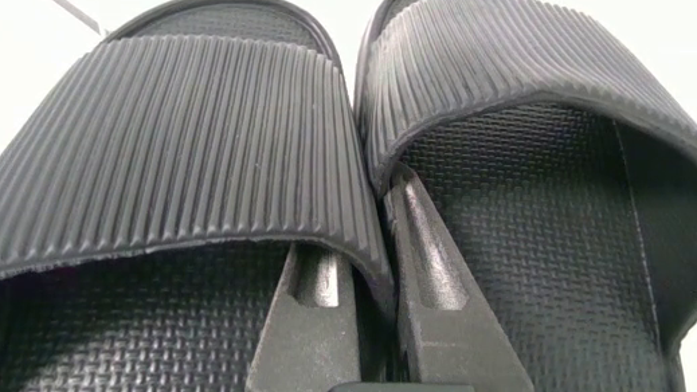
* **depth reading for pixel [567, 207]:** 15.9 cm
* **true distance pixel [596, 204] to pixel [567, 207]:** 1.3 cm
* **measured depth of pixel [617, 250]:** 15.4 cm
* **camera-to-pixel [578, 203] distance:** 16.1 cm
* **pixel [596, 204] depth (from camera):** 16.2 cm
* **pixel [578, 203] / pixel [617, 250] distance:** 2.0 cm
